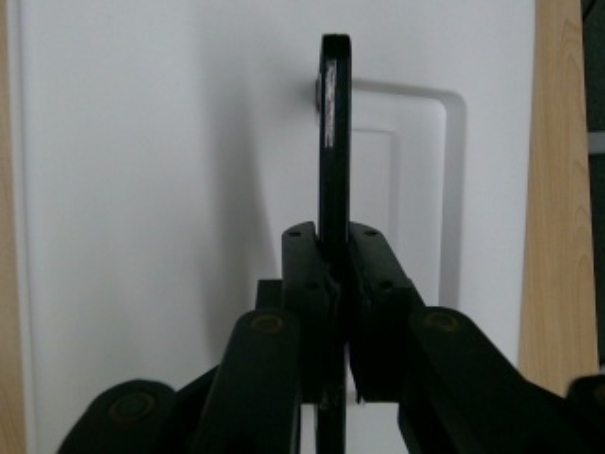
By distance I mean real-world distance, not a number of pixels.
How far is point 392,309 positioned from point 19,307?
0.782ft

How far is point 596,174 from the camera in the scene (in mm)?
1279

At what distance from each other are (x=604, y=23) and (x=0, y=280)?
63.75 inches

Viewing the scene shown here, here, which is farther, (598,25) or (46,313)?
(598,25)

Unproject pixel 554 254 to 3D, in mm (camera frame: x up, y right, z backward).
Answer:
(-25, 230, -378)

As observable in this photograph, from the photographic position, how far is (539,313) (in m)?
0.38

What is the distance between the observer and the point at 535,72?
0.35 meters

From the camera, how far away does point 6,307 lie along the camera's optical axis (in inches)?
8.99

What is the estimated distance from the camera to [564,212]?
0.38 m

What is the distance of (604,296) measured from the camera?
1341mm

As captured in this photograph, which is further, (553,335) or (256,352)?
(553,335)

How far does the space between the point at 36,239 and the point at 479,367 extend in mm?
238

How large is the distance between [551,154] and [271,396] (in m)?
0.40

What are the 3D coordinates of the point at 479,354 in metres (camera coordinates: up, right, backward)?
(-0.020, 0.027, -0.064)

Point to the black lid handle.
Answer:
(333,114)

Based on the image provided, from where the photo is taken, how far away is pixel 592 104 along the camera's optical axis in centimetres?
125.6

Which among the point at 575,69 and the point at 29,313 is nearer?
the point at 29,313

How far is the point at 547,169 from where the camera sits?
1.204ft
